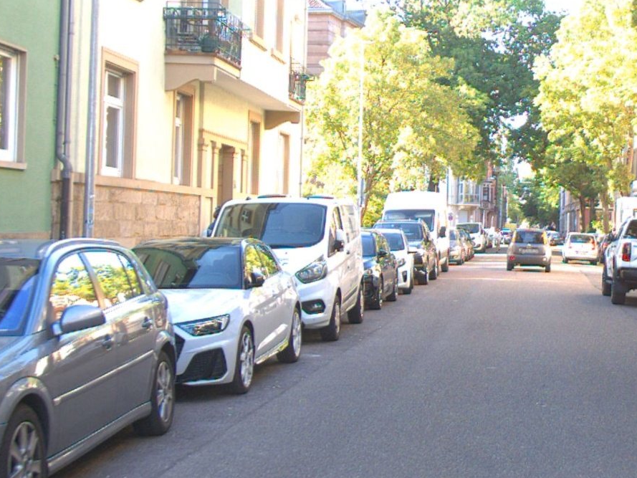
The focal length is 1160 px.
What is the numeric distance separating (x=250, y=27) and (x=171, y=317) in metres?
17.2

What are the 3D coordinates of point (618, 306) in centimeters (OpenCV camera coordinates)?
(612, 133, 2320)

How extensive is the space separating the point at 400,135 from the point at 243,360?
4120cm

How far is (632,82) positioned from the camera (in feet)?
125

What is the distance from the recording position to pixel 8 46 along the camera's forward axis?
54.2 feet

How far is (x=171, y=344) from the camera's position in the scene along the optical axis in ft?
29.8

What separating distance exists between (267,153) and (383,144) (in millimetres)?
21719

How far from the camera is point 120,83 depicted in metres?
21.6

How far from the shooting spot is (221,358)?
34.9 ft

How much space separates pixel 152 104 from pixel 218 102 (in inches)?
170

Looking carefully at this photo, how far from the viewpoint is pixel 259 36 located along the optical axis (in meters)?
26.9

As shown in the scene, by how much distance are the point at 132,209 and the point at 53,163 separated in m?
3.50

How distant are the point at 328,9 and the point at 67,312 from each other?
74170mm

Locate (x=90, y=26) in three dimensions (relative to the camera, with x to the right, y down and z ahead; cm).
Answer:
(-366, -329, 1933)

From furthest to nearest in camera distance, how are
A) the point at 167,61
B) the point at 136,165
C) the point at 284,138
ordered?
the point at 284,138
the point at 167,61
the point at 136,165

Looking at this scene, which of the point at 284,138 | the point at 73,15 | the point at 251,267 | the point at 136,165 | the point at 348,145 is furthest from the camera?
the point at 348,145

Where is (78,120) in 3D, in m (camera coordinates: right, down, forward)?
(-3.76, -1.79, 18.94)

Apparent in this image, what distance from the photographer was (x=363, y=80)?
176ft

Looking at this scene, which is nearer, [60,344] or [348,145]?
[60,344]

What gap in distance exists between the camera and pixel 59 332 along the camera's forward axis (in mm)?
6833

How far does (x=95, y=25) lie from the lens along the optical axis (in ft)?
61.9

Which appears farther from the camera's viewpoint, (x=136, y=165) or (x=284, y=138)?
(x=284, y=138)

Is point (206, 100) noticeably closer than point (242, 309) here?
No
